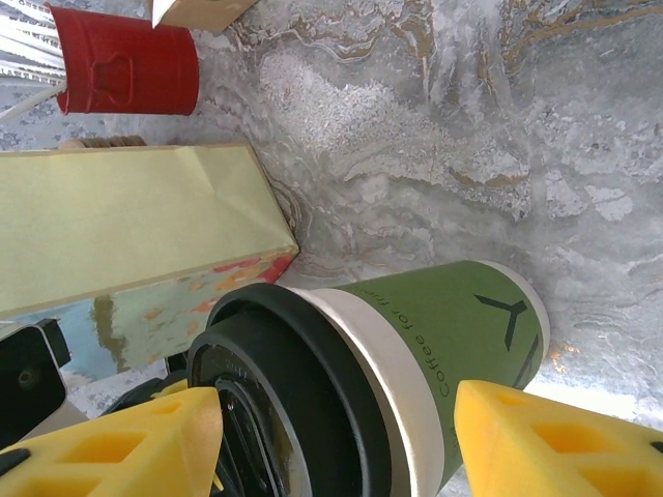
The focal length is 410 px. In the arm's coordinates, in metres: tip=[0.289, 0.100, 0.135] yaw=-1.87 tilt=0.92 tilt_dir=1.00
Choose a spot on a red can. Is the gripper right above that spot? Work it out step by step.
Red can: at (127, 66)
Where the gripper would land: (381, 380)
Error right in the picture ≈ -0.351 m
Error up in the picture ≈ 0.138 m
Picture right, in the arm's axes = (cos(yaw), sin(yaw)) = (cos(-1.87), sin(-1.87)) = (-0.295, -0.956)
Picture up, in the arm's axes = (-sin(yaw), cos(yaw)) = (0.956, -0.295)
Move = error right × picture right + error up × picture up = -0.351 × (-0.295, -0.956) + 0.138 × (0.956, -0.295) = (0.235, 0.295) m
Goal = tip + move = (0.289, 0.100) + (0.235, 0.295) = (0.524, 0.395) m
Distance to move = √(0.235² + 0.295²) = 0.377 m
Lined up (within 0.02 m)? 0.377 ≥ 0.02, so no
